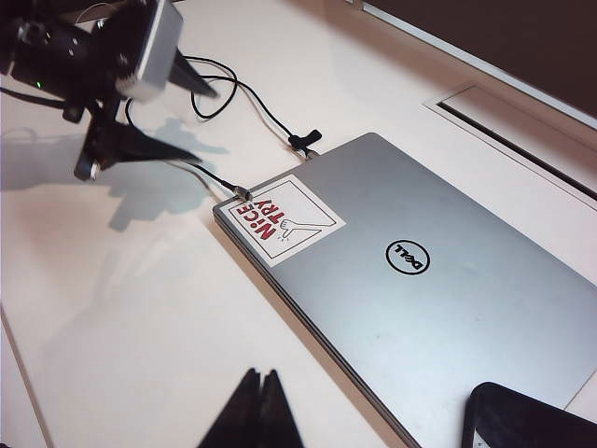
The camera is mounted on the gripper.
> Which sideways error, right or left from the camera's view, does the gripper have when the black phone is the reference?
Left
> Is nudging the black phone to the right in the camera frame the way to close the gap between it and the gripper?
No
